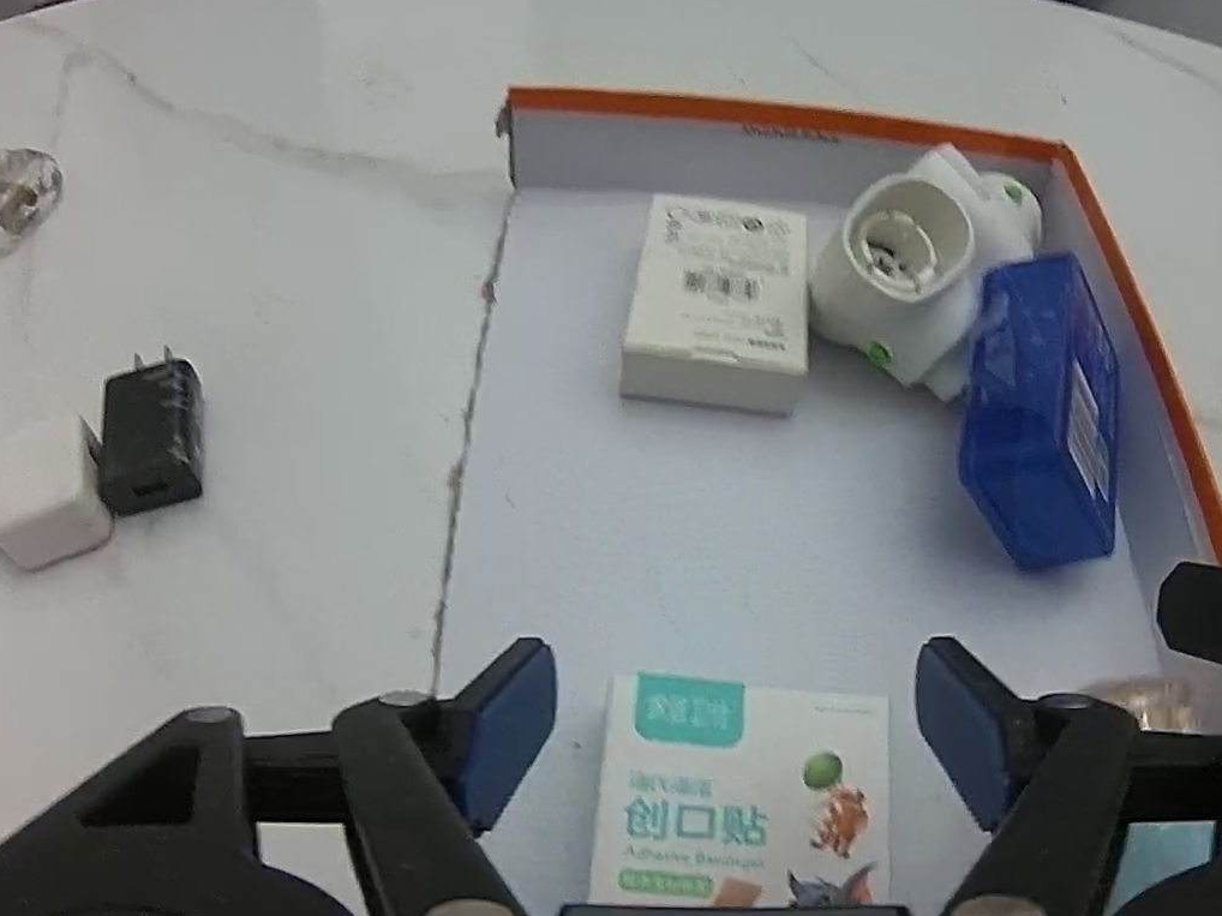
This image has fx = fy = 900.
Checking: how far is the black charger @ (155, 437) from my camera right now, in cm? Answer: 23.4 cm.
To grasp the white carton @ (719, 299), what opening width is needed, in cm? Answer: 5.6 cm.
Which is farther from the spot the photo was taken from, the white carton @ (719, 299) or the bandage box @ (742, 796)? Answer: The white carton.
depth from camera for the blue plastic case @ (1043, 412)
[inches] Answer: 9.2 in.
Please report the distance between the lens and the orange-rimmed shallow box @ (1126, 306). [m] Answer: 0.293 m.
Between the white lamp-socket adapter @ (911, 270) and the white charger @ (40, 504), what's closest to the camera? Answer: The white charger.
